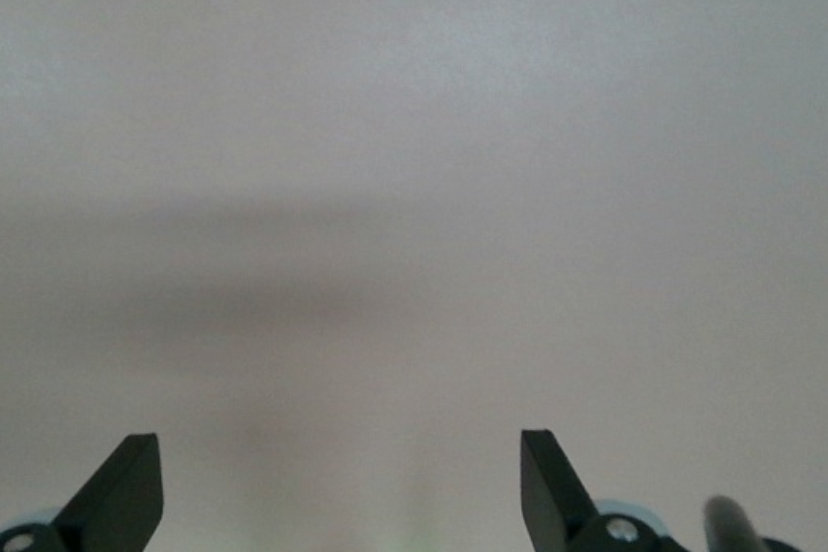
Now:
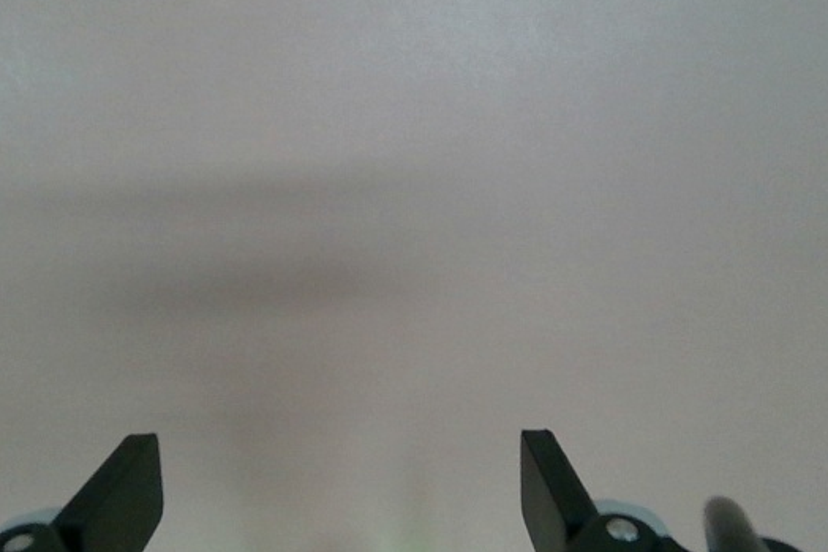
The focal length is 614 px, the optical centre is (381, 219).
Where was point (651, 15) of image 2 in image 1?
[658, 36]
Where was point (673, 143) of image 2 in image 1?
[677, 158]
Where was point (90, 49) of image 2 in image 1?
[123, 53]
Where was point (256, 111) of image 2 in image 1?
[279, 117]
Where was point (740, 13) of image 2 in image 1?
[741, 37]
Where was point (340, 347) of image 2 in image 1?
[351, 347]
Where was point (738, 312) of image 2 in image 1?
[738, 323]
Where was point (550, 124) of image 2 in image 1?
[560, 137]
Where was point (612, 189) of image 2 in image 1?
[618, 200]
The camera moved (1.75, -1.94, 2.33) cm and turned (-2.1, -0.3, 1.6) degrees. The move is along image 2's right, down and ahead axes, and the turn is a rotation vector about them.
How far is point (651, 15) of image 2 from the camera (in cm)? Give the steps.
In image 1: (658, 36)
Lens distortion: small
With the camera's turn undone = (658, 36) rotated by (2.1, 0.3, -1.6) degrees = (660, 3)
Shift in y = 3 - 15 = -12 px
Pixels from centre = 3 - 219 = -216 px
Depth = (focal length * move down - pixels from centre * move ahead) / shift = (614 * (-1.94) - (-216) * 2.33) / (-12) = (-1191.16 - (-503.28)) / (-12) = -687.88 / (-12) = 57.3 cm
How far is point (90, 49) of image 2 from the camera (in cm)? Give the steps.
In image 1: (123, 53)
Lens distortion: small
With the camera's turn undone = (123, 53) rotated by (2.1, 0.3, -1.6) degrees = (119, 36)
Shift in x = 119 - 90 = 29 px
Pixels from centre = 119 - 381 = -262 px
Depth = (focal length * move right - pixels from centre * move ahead) / shift = (614 * 1.75 - (-262) * 2.33) / 29 = (1074.5 - (-610.46)) / 29 = 1684.96 / 29 = 58.1 cm
